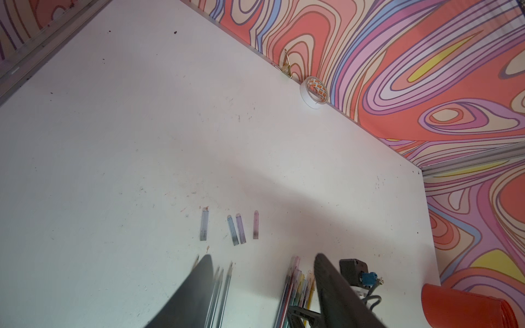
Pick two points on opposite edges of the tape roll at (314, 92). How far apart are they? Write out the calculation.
Actual size ≈ 8.8 cm
Edges: (304, 79), (322, 104)
Size in pixels = sqrt((322 - 304)^2 + (104 - 79)^2) = 31 px
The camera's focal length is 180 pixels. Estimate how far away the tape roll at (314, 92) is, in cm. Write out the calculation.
Distance from the camera = focal length * actual size / size in pixels = 180 * 8.8 / 31 = 51.1 cm
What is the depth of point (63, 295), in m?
0.22
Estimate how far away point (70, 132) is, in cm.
27.1
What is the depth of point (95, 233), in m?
0.25
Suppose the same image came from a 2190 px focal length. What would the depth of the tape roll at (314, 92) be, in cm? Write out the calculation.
Distance from the camera = focal length * actual size / size in pixels = 2190 * 8.8 / 31 = 621.7 cm
